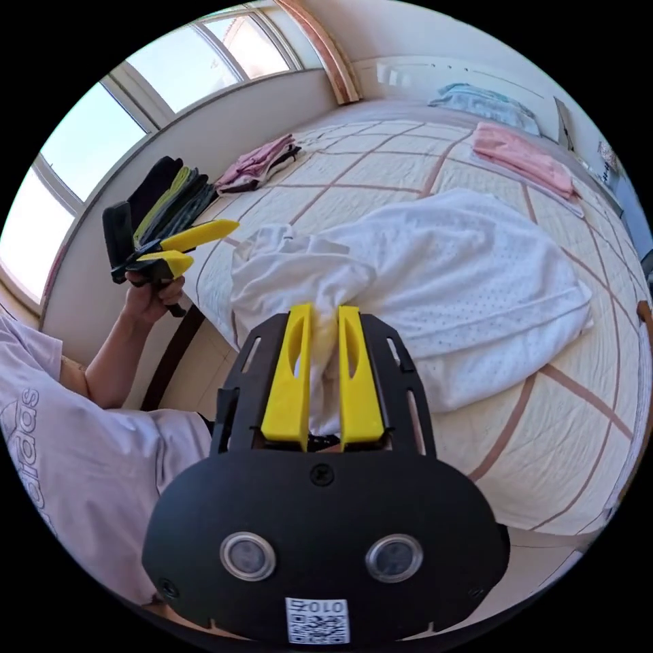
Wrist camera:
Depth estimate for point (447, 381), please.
141 mm from the camera.
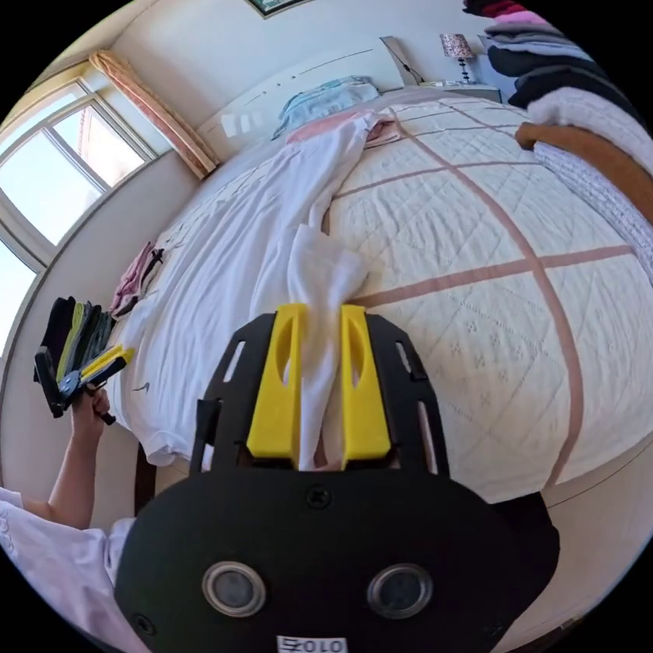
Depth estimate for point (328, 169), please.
323 mm from the camera.
